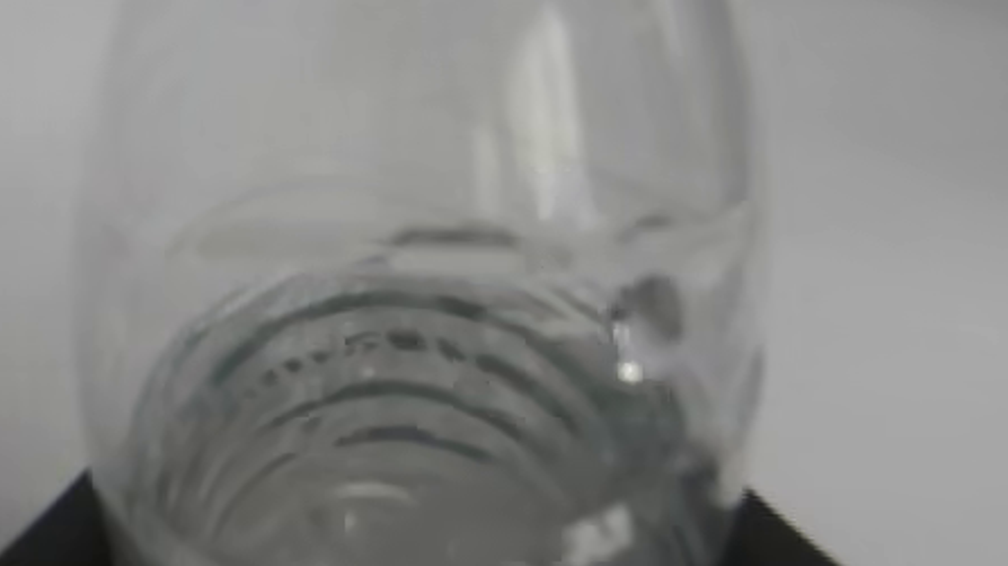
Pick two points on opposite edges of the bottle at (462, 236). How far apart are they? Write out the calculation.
Real size ≈ 15.6 cm
Edge pixels: (77, 236), (756, 236)
Size in the image = 756 - 77 = 679 px
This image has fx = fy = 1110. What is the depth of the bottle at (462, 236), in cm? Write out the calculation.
Distance = focal length * real size / size in the image = 1110 * 15.6 / 679 = 25.5 cm
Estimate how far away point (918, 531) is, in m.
0.193
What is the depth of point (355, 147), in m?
0.282
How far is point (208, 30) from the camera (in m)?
0.325
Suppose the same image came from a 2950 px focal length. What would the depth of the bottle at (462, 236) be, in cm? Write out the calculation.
Distance = focal length * real size / size in the image = 2950 * 15.6 / 679 = 67.8 cm
